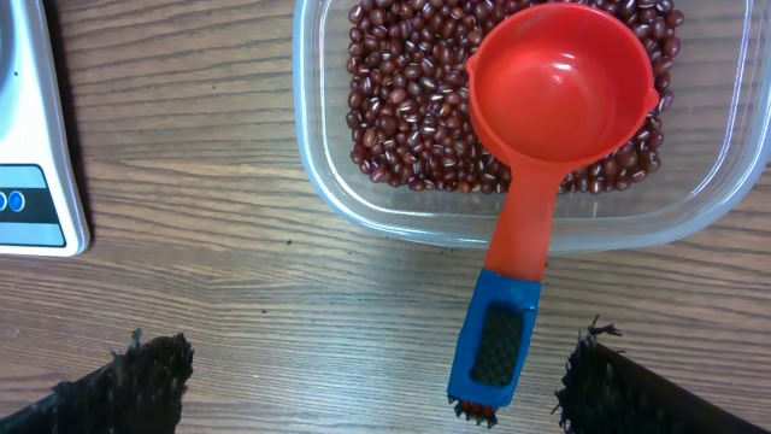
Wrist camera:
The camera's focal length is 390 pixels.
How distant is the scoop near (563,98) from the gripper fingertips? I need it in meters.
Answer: Approx. 0.128m
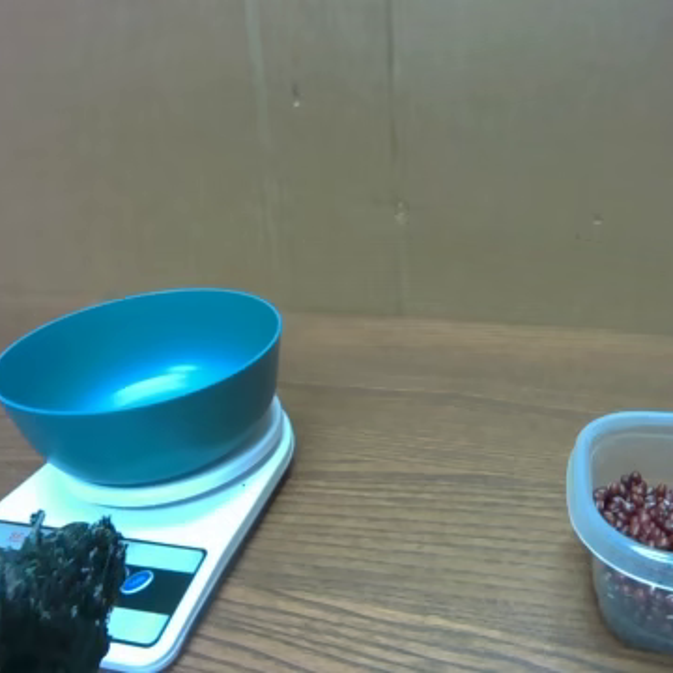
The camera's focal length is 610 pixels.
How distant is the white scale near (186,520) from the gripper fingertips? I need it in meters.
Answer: Approx. 0.288m
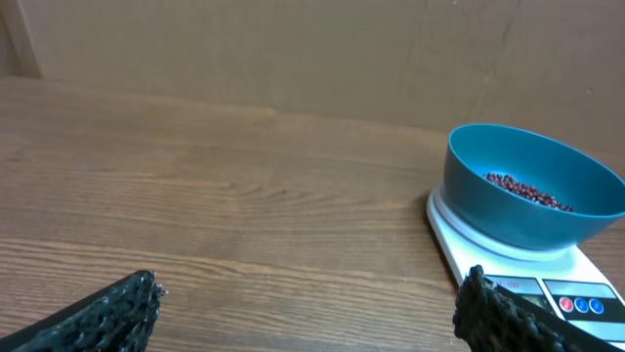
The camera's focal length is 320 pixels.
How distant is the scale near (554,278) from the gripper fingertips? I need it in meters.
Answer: Approx. 0.317m
